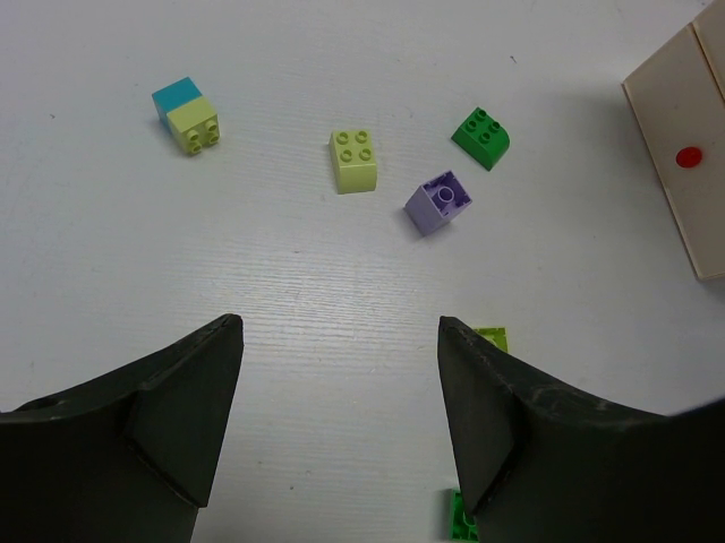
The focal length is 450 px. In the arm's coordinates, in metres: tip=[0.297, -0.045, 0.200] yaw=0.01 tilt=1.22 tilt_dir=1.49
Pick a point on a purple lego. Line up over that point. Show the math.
Purple lego: at (438, 198)
Going straight down, the gripper lands at: (286, 378)
Offset right in the picture ≈ 0.104 m
Offset up in the picture ≈ 0.133 m
Picture right, in the arm's axes = (cos(yaw), sin(yaw)) = (cos(0.01), sin(0.01)) = (1.000, 0.010)
Picture up, in the arm's axes = (-sin(yaw), cos(yaw)) = (-0.010, 1.000)
Move = offset right * picture right + offset up * picture up = 0.104 * (1.000, 0.010) + 0.133 * (-0.010, 1.000) = (0.103, 0.134) m
Target = tip + move = (0.297, -0.045) + (0.103, 0.134) = (0.400, 0.089) m
Distance to move = sqrt(0.103^2 + 0.134^2) = 0.169 m
Lined up before the move (within 0.02 m)? 0.169 >= 0.02, so no
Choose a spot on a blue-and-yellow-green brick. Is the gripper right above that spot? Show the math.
Blue-and-yellow-green brick: at (187, 113)
Going straight down, the gripper lands at: (286, 378)
Offset right in the picture ≈ -0.086 m
Offset up in the picture ≈ 0.185 m
Picture right, in the arm's axes = (cos(yaw), sin(yaw)) = (cos(0.01), sin(0.01)) = (1.000, 0.010)
Picture up, in the arm's axes = (-sin(yaw), cos(yaw)) = (-0.010, 1.000)
Move = offset right * picture right + offset up * picture up = -0.086 * (1.000, 0.010) + 0.185 * (-0.010, 1.000) = (-0.088, 0.184) m
Target = tip + move = (0.297, -0.045) + (-0.088, 0.184) = (0.209, 0.139) m
Distance to move = sqrt((-0.088)^2 + 0.184^2) = 0.204 m
Lined up (within 0.02 m)? 0.204 >= 0.02, so no
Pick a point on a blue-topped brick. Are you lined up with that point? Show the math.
Blue-topped brick: at (179, 93)
Going straight down, the gripper lands at: (286, 378)
Offset right in the picture ≈ -0.093 m
Offset up in the picture ≈ 0.201 m
Picture right, in the arm's axes = (cos(yaw), sin(yaw)) = (cos(0.01), sin(0.01)) = (1.000, 0.010)
Picture up, in the arm's axes = (-sin(yaw), cos(yaw)) = (-0.010, 1.000)
Move = offset right * picture right + offset up * picture up = -0.093 * (1.000, 0.010) + 0.201 * (-0.010, 1.000) = (-0.095, 0.200) m
Target = tip + move = (0.297, -0.045) + (-0.095, 0.200) = (0.202, 0.155) m
Distance to move = sqrt((-0.095)^2 + 0.200^2) = 0.221 m
Lined up (within 0.02 m)? 0.221 >= 0.02, so no
